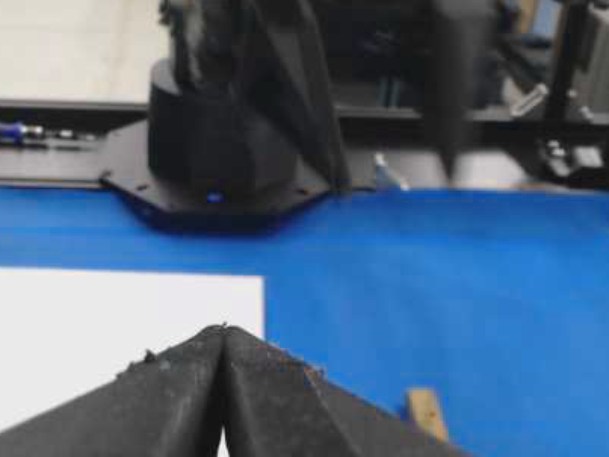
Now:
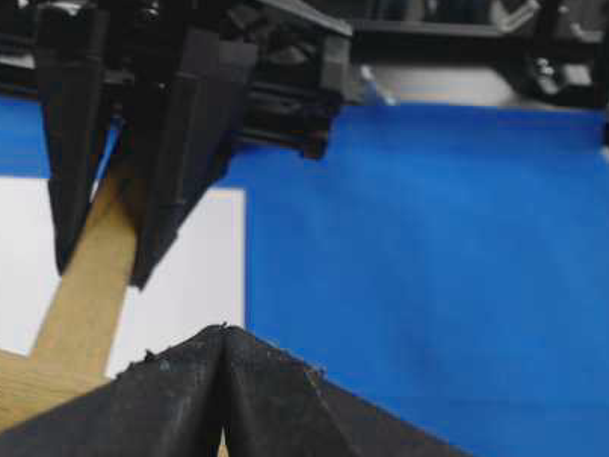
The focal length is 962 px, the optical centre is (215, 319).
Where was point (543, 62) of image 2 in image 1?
[554, 145]
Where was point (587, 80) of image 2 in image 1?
[598, 162]
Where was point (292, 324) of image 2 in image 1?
hidden
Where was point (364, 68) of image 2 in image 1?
[378, 155]
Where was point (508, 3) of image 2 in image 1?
[520, 81]
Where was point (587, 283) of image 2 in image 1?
[605, 365]
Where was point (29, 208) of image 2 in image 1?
[51, 299]
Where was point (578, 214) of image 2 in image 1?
[593, 295]
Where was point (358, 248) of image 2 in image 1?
[376, 334]
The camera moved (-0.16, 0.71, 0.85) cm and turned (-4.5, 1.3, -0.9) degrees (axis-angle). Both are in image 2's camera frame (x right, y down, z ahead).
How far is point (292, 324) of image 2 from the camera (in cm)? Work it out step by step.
In image 1: hidden, so can't triangulate
Depth ≈ 56.3 cm
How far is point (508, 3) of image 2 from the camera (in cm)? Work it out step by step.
In image 1: (520, 81)
Lens distortion: small
With the camera's turn undone = (520, 81) rotated by (4.5, -1.3, 0.9) degrees = (507, 6)
Shift in y = 6 - 3 = 3 px, too small to triangulate
Depth ≈ 296.3 cm
